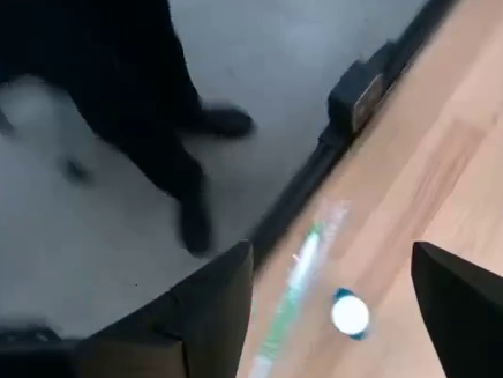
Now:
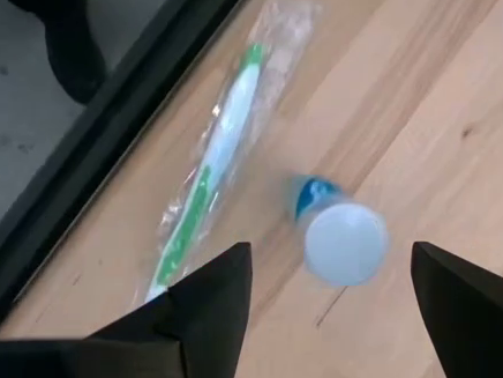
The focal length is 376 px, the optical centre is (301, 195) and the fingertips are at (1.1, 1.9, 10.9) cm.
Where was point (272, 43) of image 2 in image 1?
[325, 221]
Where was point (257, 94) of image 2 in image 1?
[318, 248]
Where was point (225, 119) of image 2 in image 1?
[301, 262]
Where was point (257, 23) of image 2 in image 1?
[317, 212]
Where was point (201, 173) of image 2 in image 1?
[287, 292]
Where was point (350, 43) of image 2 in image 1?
[367, 219]
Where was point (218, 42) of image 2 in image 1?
[298, 220]
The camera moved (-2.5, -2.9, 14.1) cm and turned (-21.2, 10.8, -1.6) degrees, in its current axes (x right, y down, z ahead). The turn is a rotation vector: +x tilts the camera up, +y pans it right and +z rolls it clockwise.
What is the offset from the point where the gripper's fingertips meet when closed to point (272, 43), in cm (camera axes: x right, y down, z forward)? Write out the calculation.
Match in image 1: (325, 221)
Lens distortion: small
With the camera's turn undone = (325, 221) rotated by (21.2, -10.8, 1.6) degrees = (254, 77)
Parallax in y = 77 - 43 = 34 px
Pixels from centre = 77 - 195 = -118 px
Depth = (focal length · move down - pixels from centre · move ahead) / parallax = (376 · (-2.9) - (-118) · 14.1) / 34 = (-1090.4 - (-1663.8)) / 34 = 573.4 / 34 = 16.9 cm
Right of the camera = (x - centre x) · depth / focal length = (272 - 301) · 16.9 / 376 = -1.3 cm
Down from the camera = (y - centre y) · depth / focal length = (43 - 195) · 16.9 / 376 = -6.8 cm
From the fingertips = (right, down, depth) - fingertips = (-1.3, -6.8, 16.9) - (1.1, 1.9, 10.9) = (-2.4, -8.7, 6.0) cm
Would closing now pinch that exact spot? no
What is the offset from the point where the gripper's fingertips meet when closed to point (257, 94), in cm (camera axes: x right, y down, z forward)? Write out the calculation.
Match in image 1: (318, 248)
Lens distortion: small, but the shift is too small to rely on once the turn is undone
Estimated depth ≈ 17.6 cm
Right of the camera = (x - centre x) · depth / focal length = (257 - 301) · 17.6 / 376 = -2.1 cm
Down from the camera = (y - centre y) · depth / focal length = (94 - 195) · 17.6 / 376 = -4.7 cm
From the fingertips = (right, down, depth) - fingertips = (-2.1, -4.7, 17.6) - (1.1, 1.9, 10.9) = (-3.2, -6.6, 6.7) cm
Would closing now pinch that exact spot? no
